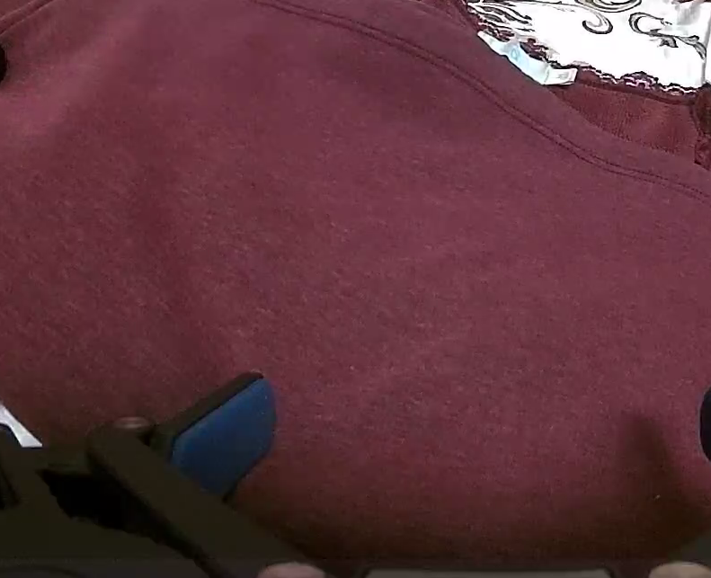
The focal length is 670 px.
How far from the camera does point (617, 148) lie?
0.260 meters

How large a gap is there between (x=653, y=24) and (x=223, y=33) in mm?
269

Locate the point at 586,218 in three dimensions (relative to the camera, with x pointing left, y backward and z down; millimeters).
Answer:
(-84, -234, -25)

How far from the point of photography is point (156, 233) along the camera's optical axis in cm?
18.2

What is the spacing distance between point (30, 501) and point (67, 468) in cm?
1.3

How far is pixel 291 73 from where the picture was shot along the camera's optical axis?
25.7 cm

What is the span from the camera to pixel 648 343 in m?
0.195

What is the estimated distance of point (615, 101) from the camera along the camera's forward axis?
11.11 inches

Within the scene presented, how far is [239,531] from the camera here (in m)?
0.072

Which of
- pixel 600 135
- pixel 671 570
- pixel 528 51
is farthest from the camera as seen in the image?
pixel 528 51

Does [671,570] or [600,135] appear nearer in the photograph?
[671,570]

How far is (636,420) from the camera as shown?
0.556 ft

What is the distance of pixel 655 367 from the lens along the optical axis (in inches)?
7.39

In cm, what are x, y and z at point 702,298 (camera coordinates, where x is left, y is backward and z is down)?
(-12.1, -21.3, 0.5)

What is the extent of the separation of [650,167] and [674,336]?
0.295ft

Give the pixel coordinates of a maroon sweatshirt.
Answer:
[390, 186]

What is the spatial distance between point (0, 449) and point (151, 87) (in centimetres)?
17.5

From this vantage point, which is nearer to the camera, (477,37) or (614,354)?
(614,354)
